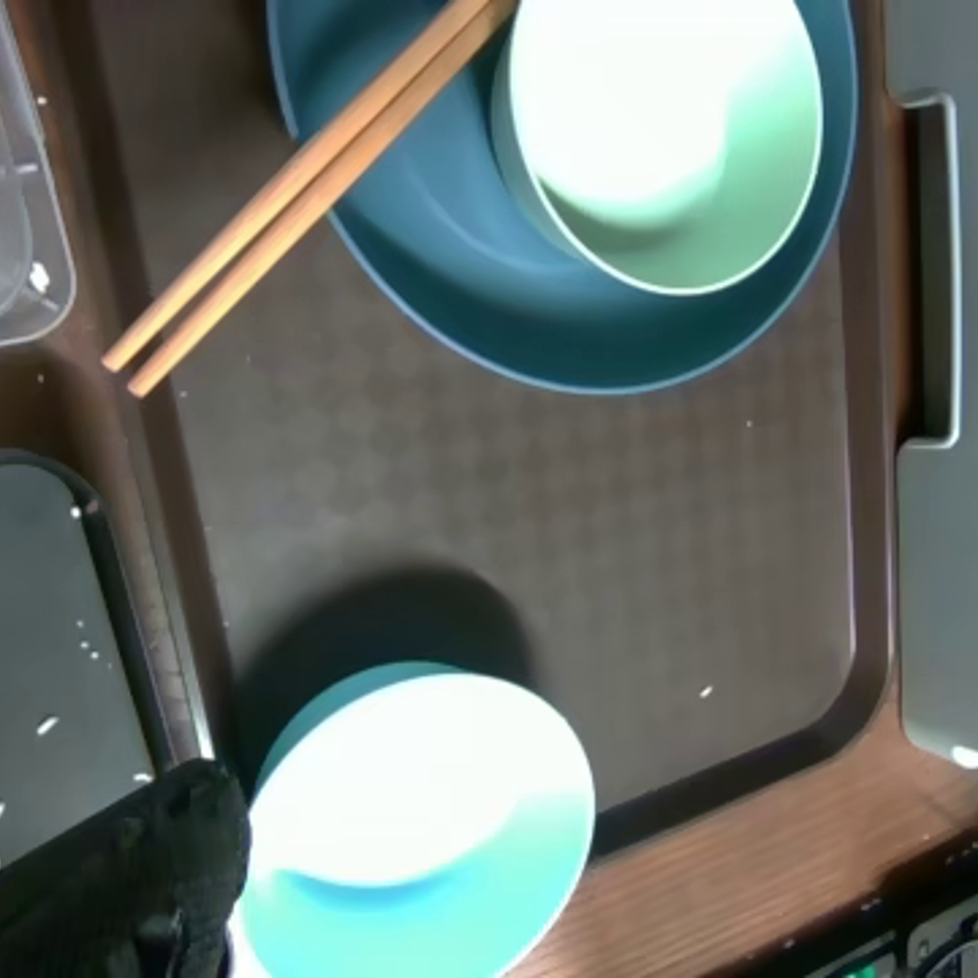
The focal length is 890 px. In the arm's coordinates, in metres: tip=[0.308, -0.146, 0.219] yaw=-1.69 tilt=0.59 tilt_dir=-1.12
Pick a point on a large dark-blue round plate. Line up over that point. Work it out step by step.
Large dark-blue round plate: pixel (514, 302)
Spot straight below the gripper: (267, 497)
Error right in the picture ≈ 0.086 m
Error up in the picture ≈ 0.065 m
Picture right, in the arm's axes = (cos(yaw), sin(yaw)) = (cos(-1.69), sin(-1.69)) = (-0.119, -0.993)
Picture up, in the arm's axes = (-sin(yaw), cos(yaw)) = (0.993, -0.119)
Move = error right × picture right + error up × picture up = 0.086 × (-0.119, -0.993) + 0.065 × (0.993, -0.119) = (0.054, -0.093) m
New position = tip + move = (0.308, -0.146) + (0.054, -0.093) = (0.362, -0.239) m
Distance to move = √(0.054² + (-0.093)²) = 0.108 m
Lined up already (within 0.02 m)? 0.108 ≥ 0.02, so no
